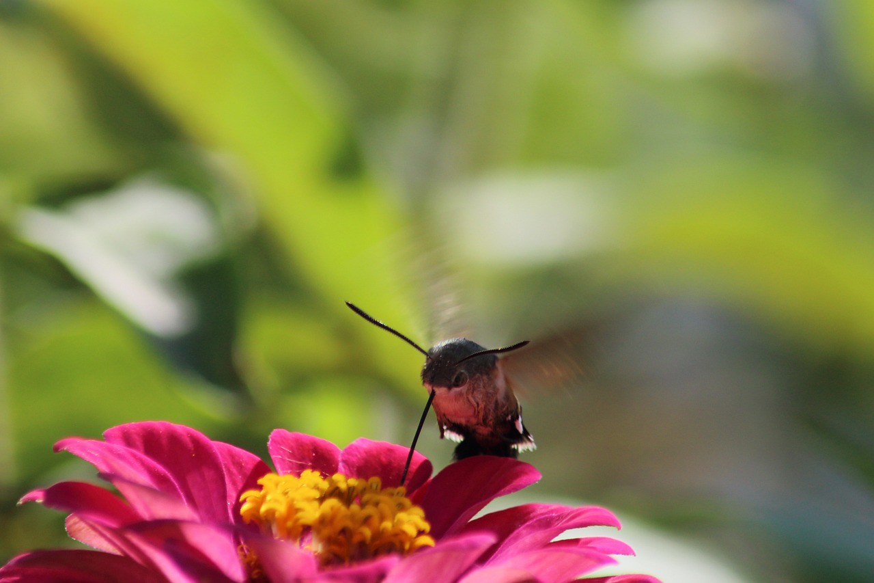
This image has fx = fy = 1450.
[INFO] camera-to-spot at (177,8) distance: 27cm.
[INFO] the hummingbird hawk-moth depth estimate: 19cm.
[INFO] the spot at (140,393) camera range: 27cm.
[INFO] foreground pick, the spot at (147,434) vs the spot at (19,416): The spot at (147,434).
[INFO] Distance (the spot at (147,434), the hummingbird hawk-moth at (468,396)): 4cm.
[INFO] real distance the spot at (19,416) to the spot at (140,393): 2cm.
